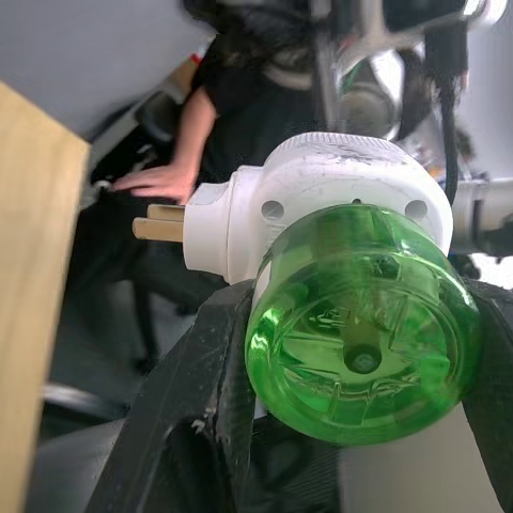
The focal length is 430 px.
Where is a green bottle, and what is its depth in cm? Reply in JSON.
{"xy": [362, 341], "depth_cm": 7.5}
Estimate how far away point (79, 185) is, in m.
0.456
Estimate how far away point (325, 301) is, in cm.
7.2
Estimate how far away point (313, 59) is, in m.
0.181
